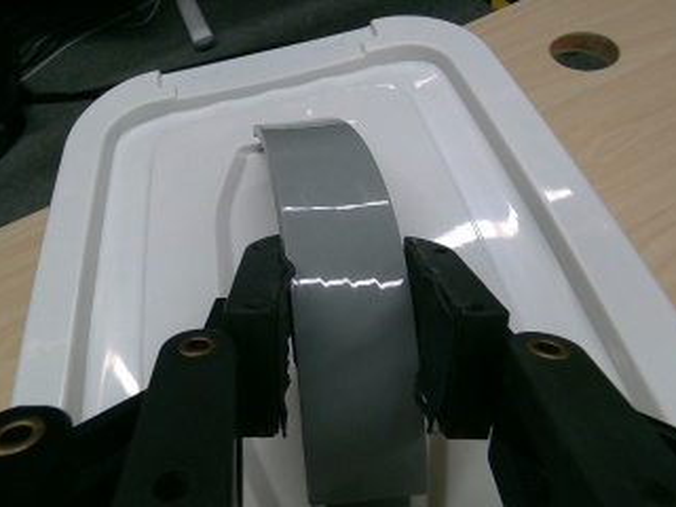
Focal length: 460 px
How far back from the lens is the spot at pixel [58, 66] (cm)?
153.2
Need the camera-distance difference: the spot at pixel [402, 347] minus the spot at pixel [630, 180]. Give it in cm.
-20.6
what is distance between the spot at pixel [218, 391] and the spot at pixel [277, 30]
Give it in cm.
163.4
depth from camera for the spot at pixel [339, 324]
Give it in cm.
9.4
